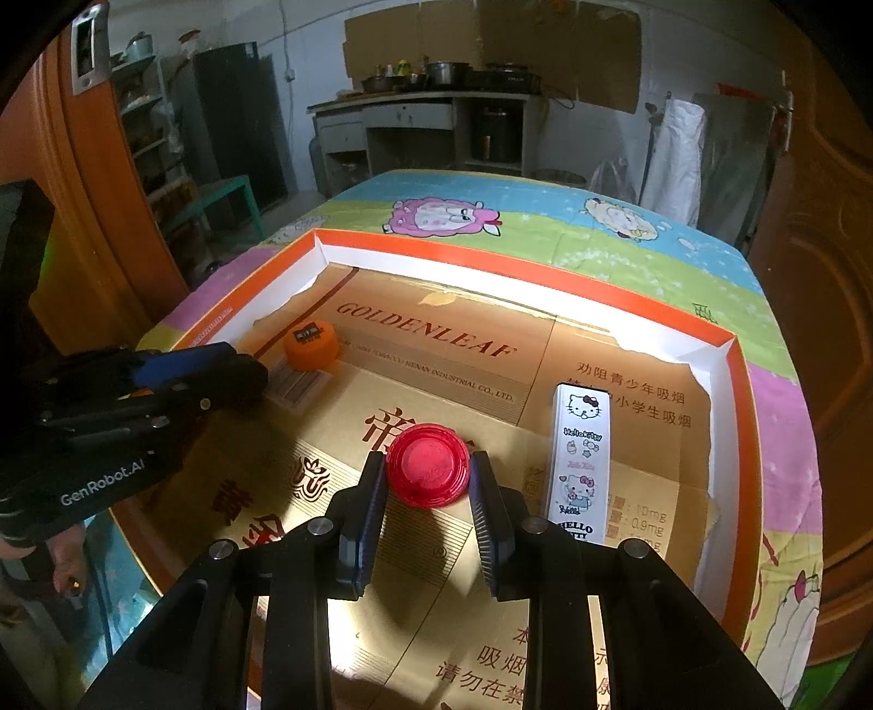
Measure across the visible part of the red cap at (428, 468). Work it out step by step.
Physical size ≈ 3.1 cm
Opposite edges: (428, 423), (428, 507)
Size in the image = 507 - 423 = 84 px
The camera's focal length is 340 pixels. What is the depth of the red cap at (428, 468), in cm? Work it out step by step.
Distance = focal length · physical size / size in the image = 340 · 3.1 / 84 = 12.5 cm
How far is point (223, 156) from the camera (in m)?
1.691
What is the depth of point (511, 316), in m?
0.195
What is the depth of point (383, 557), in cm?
11.2
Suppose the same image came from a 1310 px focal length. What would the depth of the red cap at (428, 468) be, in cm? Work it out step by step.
Distance = focal length · physical size / size in the image = 1310 · 3.1 / 84 = 48.3 cm
